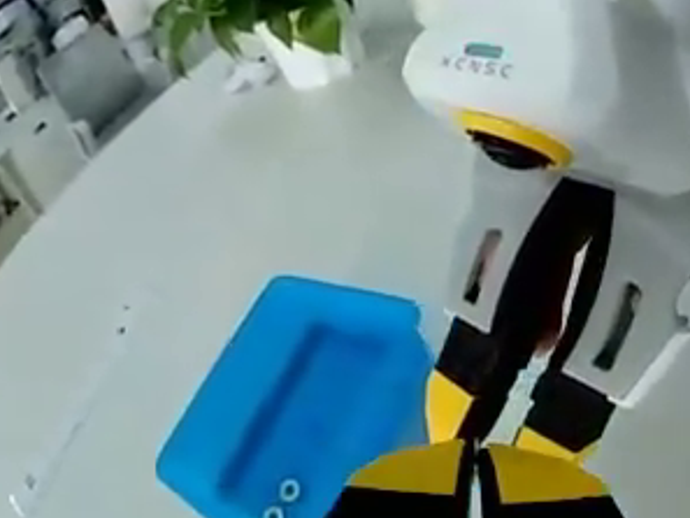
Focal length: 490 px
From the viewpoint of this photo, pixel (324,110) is 63.2 centimetres away.
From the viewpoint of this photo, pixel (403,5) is 83.0 centimetres away.
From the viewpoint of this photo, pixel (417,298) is 36.0 centimetres away.
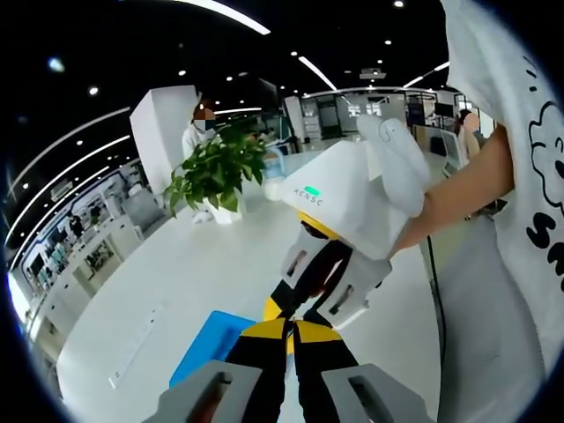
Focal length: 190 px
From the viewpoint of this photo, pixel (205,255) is 53.5 centimetres away.
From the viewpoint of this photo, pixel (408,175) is 9.6 centimetres away.
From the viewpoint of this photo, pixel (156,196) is 173.7 centimetres away.
